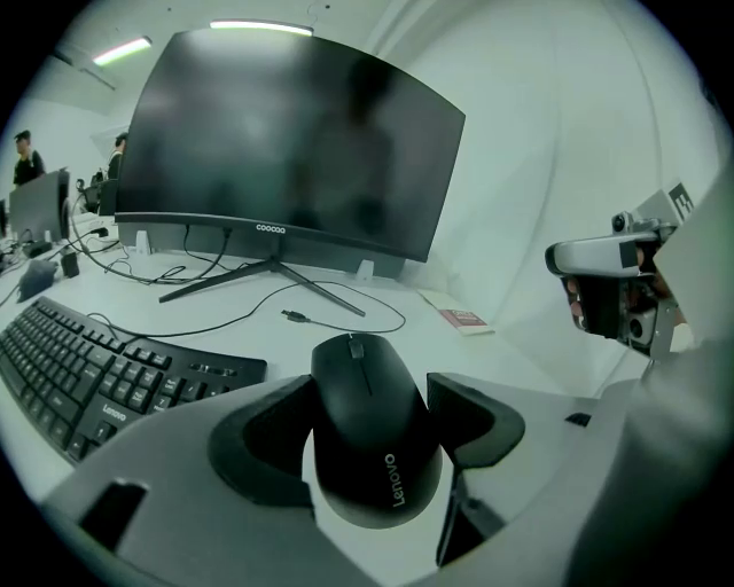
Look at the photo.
camera range to the surface at (294, 221) (cm): 24
Euclidean the surface at (224, 221)–the surface at (342, 400) (cm): 28
depth to the surface at (461, 180) (cm): 56
the surface at (338, 243) → the surface at (294, 221) length (cm): 8
the surface at (224, 221) depth (from camera) (cm): 20
depth of the surface at (367, 267) (cm): 44
distance camera to the surface at (338, 243) (cm): 29
